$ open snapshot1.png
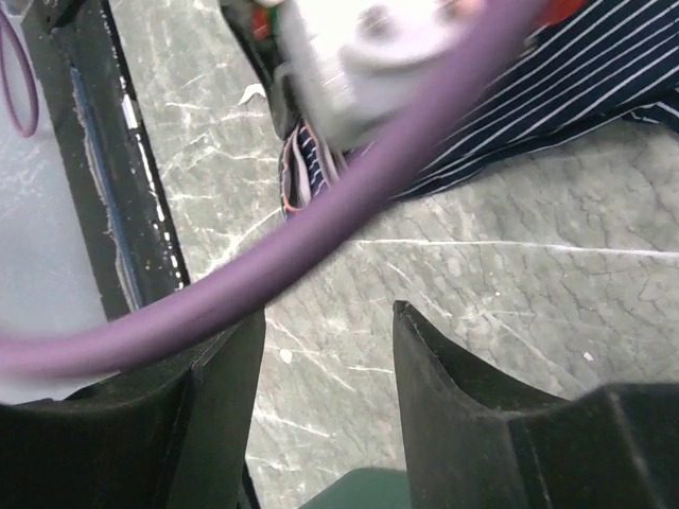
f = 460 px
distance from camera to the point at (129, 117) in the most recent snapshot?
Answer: The distance between the lens and the point at (129, 117) in the most recent snapshot is 15.1 inches.
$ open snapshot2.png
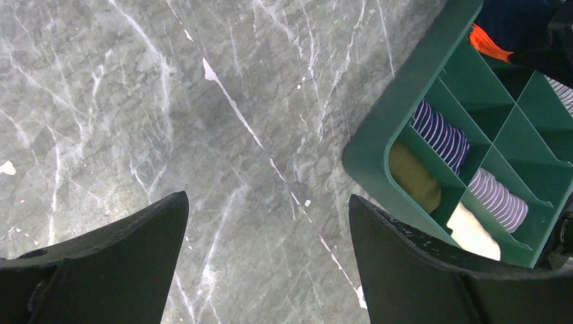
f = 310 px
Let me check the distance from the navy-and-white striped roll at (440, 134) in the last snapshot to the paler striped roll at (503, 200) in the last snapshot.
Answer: In the real scene, the navy-and-white striped roll at (440, 134) in the last snapshot and the paler striped roll at (503, 200) in the last snapshot are separated by 4.6 inches, point to point.
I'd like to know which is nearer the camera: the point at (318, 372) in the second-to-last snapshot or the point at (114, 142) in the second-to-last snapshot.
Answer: The nearer to the camera, of the point at (318, 372) in the second-to-last snapshot and the point at (114, 142) in the second-to-last snapshot, is the point at (318, 372) in the second-to-last snapshot.
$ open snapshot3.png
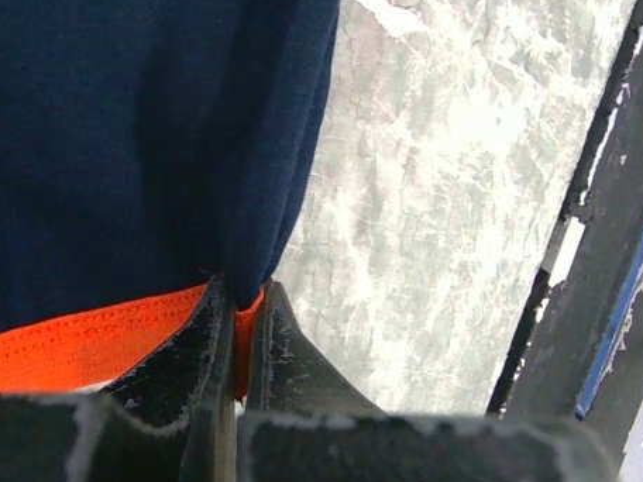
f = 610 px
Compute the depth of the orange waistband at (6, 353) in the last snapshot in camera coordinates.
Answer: The orange waistband at (6, 353) in the last snapshot appears at a camera distance of 5.6 inches.
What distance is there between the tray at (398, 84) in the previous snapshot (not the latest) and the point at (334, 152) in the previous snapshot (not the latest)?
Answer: Measured in 3D, the distance from the tray at (398, 84) in the previous snapshot (not the latest) to the point at (334, 152) in the previous snapshot (not the latest) is 3.9 inches.
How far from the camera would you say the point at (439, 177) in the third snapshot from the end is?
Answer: Along the camera's viewing axis, the point at (439, 177) in the third snapshot from the end is 9.1 inches out.
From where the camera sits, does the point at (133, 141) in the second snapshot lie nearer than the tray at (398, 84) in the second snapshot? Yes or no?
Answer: yes
